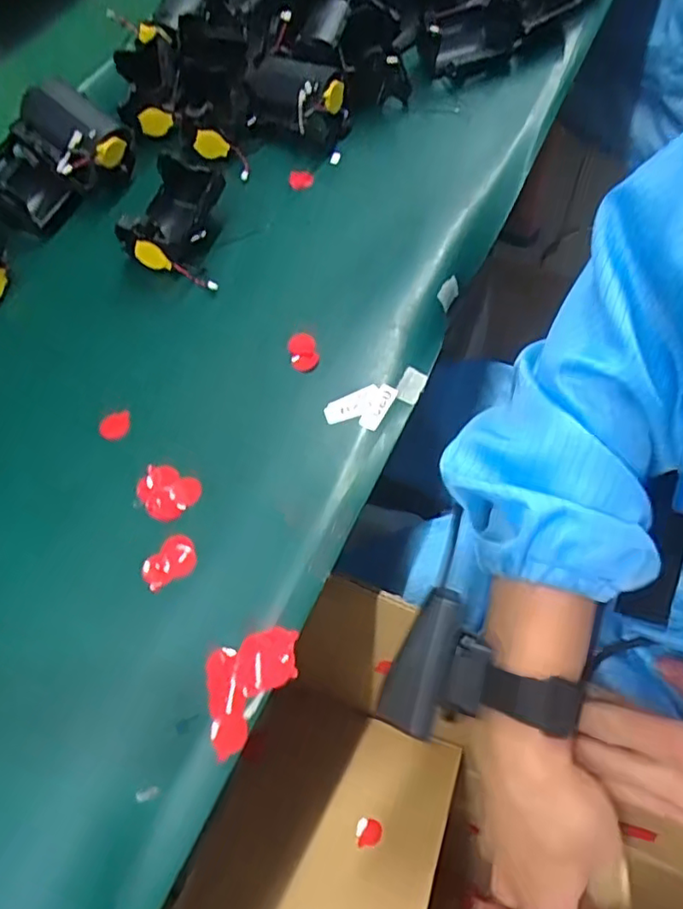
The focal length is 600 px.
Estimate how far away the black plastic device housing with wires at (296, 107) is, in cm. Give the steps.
Opposite edges: (245, 92), (345, 92)
Actual size ≈ 7.4 cm
Apparent size = 345 - 245 = 100 px
Distance from the camera = focal length * actual size / apparent size = 600 * 7.4 / 100 = 44.4 cm
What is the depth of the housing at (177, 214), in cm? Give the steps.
Opposite edges: (169, 152), (169, 273)
Actual size ≈ 7.9 cm
Apparent size = 273 - 152 = 121 px
Distance from the camera = focal length * actual size / apparent size = 600 * 7.9 / 121 = 39.2 cm
